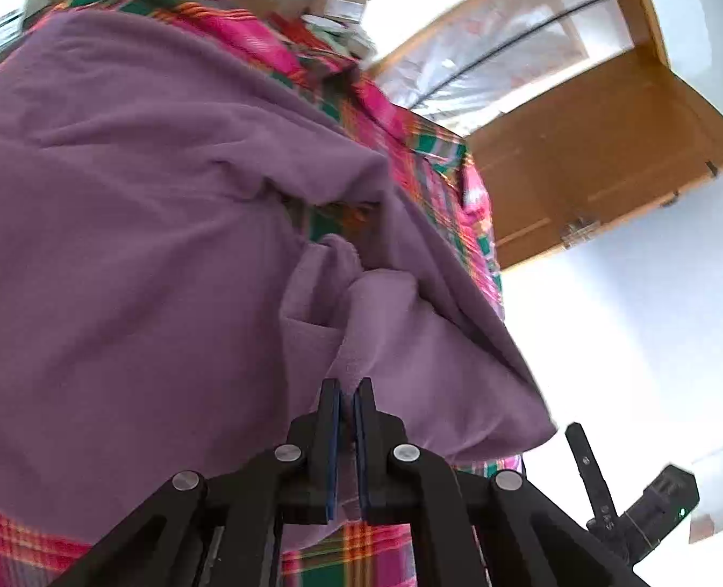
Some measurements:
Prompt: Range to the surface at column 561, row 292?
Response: 137.0 centimetres.

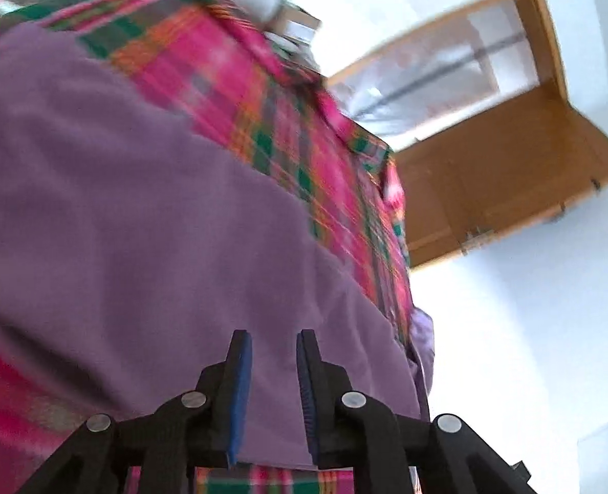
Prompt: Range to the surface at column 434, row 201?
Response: 164.4 centimetres.

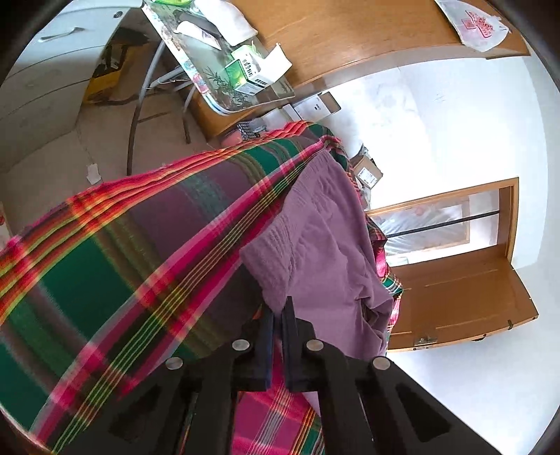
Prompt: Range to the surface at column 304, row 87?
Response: 78.5 centimetres.

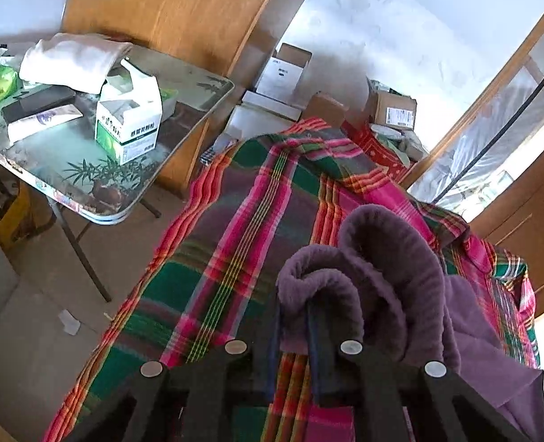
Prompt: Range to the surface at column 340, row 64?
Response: 109.7 centimetres.

